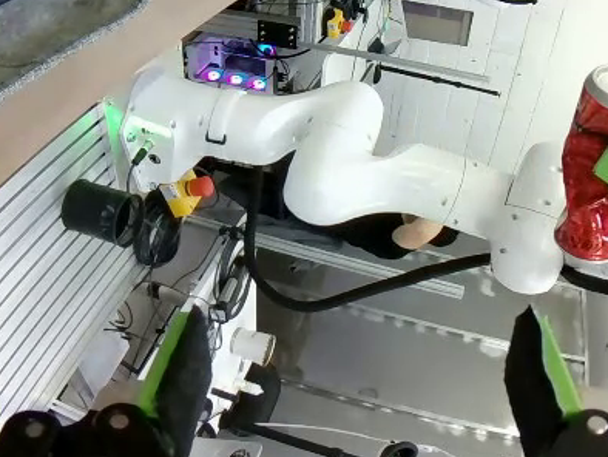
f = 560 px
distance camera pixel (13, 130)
Somewhere near 0.454 m.
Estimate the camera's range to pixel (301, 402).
Its depth is about 3.024 m.
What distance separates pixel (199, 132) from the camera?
Close to 0.848 m.
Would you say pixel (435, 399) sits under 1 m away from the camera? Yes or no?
no
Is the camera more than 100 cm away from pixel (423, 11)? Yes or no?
yes
